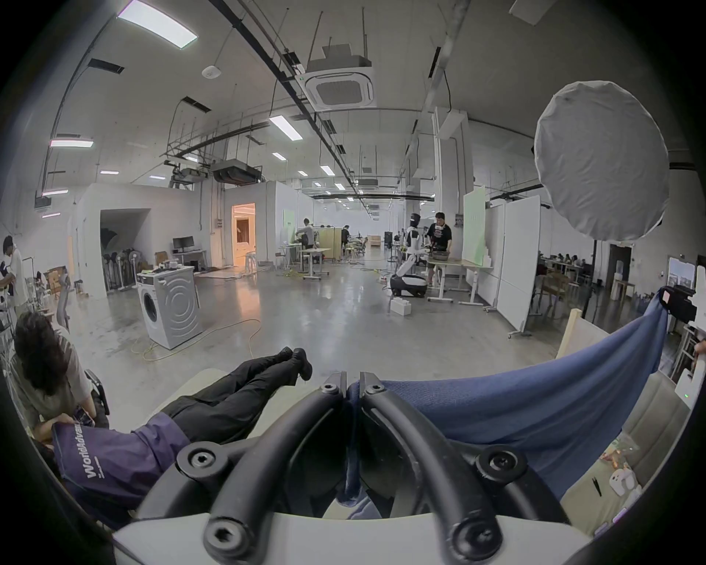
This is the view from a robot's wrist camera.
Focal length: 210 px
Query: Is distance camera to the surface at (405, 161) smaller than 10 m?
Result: Yes.
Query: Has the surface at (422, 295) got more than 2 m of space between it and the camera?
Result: Yes.
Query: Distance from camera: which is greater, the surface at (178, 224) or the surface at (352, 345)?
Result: surface at (178, 224)
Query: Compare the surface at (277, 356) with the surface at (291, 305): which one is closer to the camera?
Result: surface at (277, 356)
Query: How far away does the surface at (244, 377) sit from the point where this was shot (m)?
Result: 0.84
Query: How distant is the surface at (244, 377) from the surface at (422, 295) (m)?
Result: 3.48
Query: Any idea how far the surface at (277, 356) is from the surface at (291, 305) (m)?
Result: 2.35
